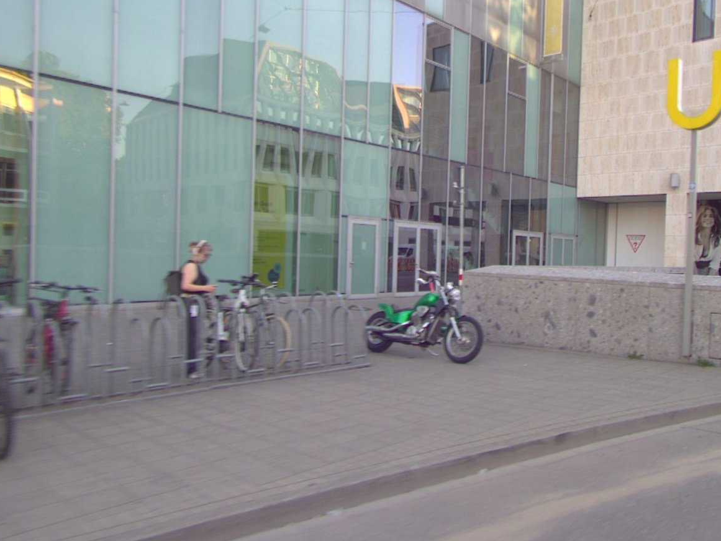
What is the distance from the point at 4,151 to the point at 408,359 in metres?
9.04

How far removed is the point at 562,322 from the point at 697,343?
214cm

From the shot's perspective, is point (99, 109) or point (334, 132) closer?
point (99, 109)

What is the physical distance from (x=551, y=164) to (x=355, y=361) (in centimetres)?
2017

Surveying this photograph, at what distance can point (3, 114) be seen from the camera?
1257 cm

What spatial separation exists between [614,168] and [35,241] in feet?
75.3

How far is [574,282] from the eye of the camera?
9.91 metres

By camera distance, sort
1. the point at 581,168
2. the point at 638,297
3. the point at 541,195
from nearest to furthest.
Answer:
the point at 638,297, the point at 581,168, the point at 541,195

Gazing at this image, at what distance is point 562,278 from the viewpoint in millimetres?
10027

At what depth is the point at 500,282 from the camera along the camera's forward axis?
10911mm

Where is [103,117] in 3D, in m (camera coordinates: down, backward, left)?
(-3.10, -13.33, 5.39)

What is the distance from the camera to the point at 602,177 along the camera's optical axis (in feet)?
89.0

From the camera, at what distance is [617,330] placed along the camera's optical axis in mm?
9330

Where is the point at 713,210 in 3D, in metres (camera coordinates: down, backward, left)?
(-2.62, -26.73, -15.91)

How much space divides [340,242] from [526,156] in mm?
10608

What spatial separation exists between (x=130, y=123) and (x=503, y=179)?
69.6ft

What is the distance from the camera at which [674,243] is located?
81.7 feet

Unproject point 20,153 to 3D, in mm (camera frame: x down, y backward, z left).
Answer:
(-2206, -12509, 6624)

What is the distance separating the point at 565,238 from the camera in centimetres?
2727

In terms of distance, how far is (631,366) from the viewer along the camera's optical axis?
8.10m

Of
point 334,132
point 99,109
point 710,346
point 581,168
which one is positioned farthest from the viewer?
point 581,168

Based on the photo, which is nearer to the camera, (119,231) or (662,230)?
(119,231)
